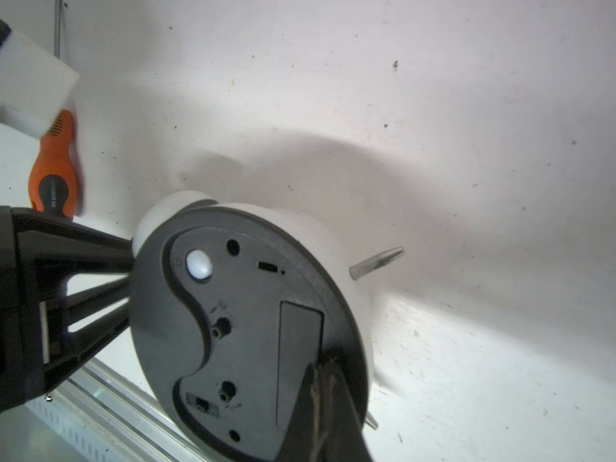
> i need the depth for the closed rectangular cover
No need to be exact. Say it as you would aloud.
nine centimetres
> checking depth order, the spot at 175,69 or the spot at 346,351 nearer the camera?
the spot at 346,351
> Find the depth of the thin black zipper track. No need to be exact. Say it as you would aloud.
not visible
> Where in the image can you see an orange-handled screwdriver?
56,171
